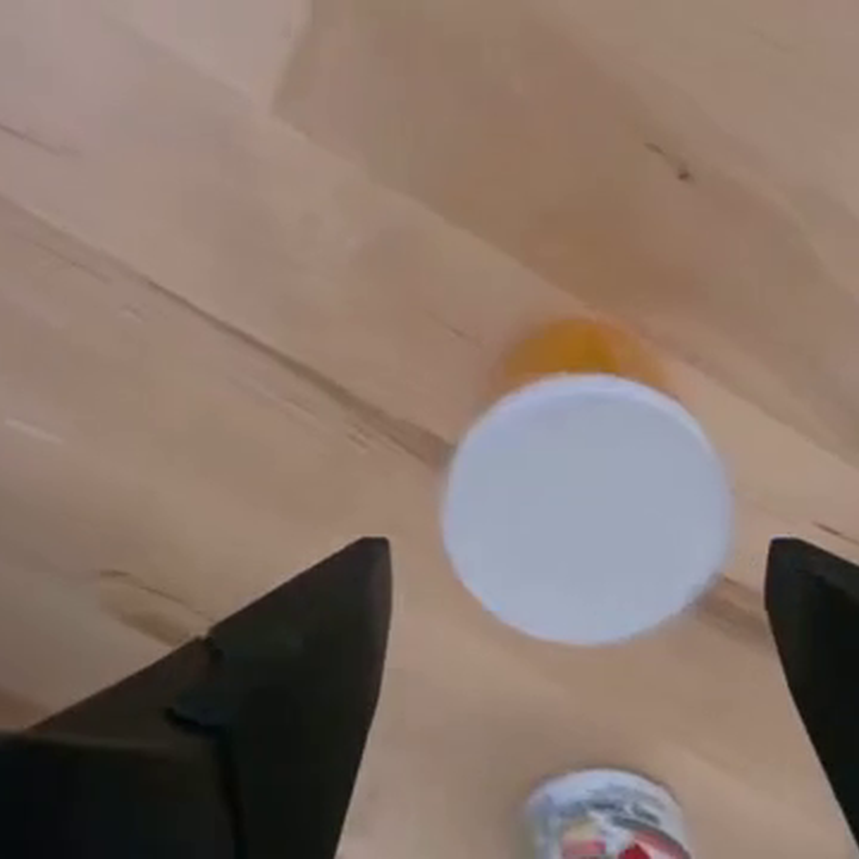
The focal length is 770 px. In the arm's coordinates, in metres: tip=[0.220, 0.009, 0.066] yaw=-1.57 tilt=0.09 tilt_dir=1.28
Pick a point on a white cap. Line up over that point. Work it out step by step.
White cap: pixel (585, 507)
Spot straight below the gripper: (589, 529)
Error right in the picture ≈ -0.001 m
Error up in the picture ≈ 0.003 m
Picture right, in the arm's axes = (cos(yaw), sin(yaw)) = (cos(-1.57), sin(-1.57)) = (0.001, -1.000)
Picture up, in the arm's axes = (-sin(yaw), cos(yaw)) = (1.000, 0.001)
Move = error right * picture right + error up * picture up = -0.001 * (0.001, -1.000) + 0.003 * (1.000, 0.001) = (0.003, 0.001) m
New position = tip + move = (0.220, 0.009) + (0.003, 0.001) = (0.223, 0.010) m
Length of the move = sqrt(0.003^2 + 0.001^2) = 0.003 m
Lined up before moving (within 0.02 m)? 0.003 < 0.02, so yes
